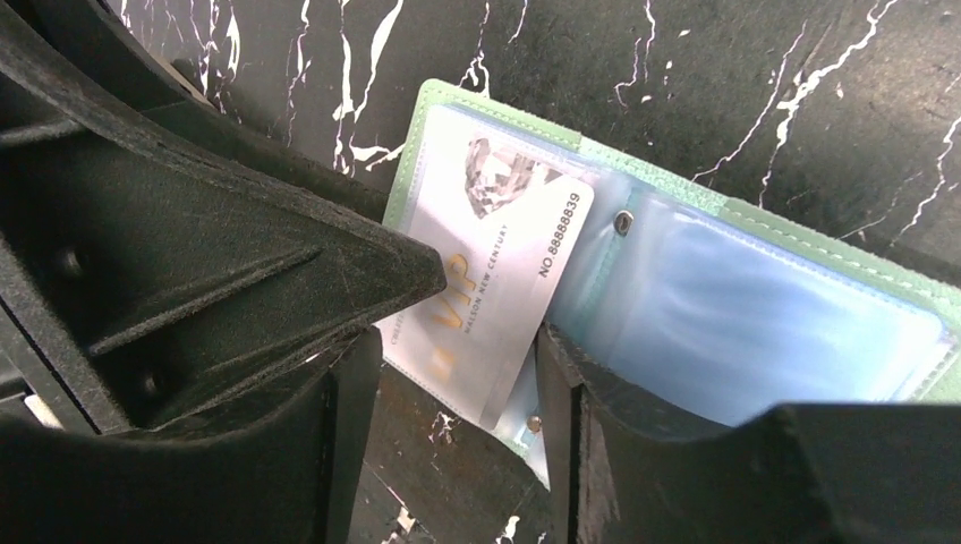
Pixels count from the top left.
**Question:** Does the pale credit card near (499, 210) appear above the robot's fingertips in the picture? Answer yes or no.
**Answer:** Yes.

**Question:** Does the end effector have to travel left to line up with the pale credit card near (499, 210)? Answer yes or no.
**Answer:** No.

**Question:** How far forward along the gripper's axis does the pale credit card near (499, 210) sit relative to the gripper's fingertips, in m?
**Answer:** 0.025 m.

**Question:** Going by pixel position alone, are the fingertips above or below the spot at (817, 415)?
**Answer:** Above.

